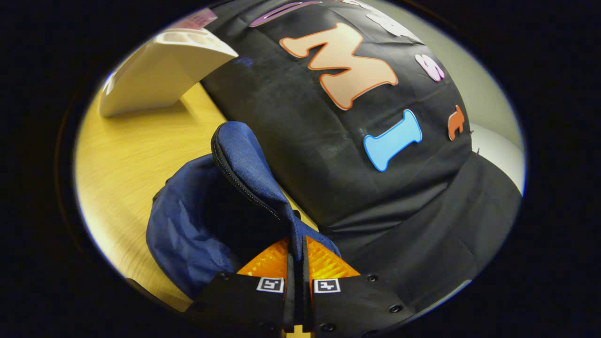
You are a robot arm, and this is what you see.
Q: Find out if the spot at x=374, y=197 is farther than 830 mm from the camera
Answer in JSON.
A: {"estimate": false}
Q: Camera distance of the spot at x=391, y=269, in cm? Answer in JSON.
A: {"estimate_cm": 50.2}
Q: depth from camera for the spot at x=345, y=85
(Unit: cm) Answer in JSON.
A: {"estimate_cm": 39.2}
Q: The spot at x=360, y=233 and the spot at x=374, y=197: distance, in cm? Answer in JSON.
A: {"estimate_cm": 22.8}
